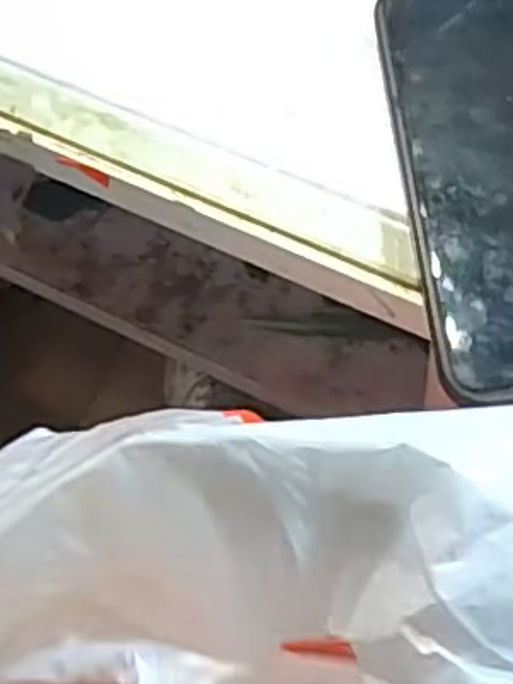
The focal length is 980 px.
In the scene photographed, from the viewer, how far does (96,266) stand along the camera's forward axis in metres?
0.522

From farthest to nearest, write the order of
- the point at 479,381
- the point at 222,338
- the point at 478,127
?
the point at 222,338 > the point at 478,127 > the point at 479,381

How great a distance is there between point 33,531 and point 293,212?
0.478 ft

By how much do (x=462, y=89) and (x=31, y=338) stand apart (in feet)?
2.960

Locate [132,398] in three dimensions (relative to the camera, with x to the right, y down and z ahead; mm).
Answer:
(-143, 65, 1157)

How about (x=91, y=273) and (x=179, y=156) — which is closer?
(x=179, y=156)

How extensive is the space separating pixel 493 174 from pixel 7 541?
0.183 meters

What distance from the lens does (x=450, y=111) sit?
1.046 feet

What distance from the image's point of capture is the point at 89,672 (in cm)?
26.9

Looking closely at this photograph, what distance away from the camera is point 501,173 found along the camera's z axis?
309mm

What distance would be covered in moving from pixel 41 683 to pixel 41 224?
0.306m

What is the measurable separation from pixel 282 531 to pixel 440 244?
0.394 feet

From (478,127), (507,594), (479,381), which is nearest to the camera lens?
(507,594)

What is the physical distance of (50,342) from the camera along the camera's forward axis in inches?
45.54

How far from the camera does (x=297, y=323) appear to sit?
0.492 metres

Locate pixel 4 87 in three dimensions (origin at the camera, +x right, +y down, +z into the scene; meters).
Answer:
(-0.091, -0.093, 0.363)

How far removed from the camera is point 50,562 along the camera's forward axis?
9.59 inches

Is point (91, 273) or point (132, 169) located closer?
point (132, 169)

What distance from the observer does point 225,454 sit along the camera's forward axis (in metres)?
0.210

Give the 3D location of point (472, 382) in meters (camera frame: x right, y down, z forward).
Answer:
(0.064, 0.012, 0.286)

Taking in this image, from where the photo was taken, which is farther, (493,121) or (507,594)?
(493,121)

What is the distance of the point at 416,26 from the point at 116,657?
0.726 ft

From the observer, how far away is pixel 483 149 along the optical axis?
0.313 meters
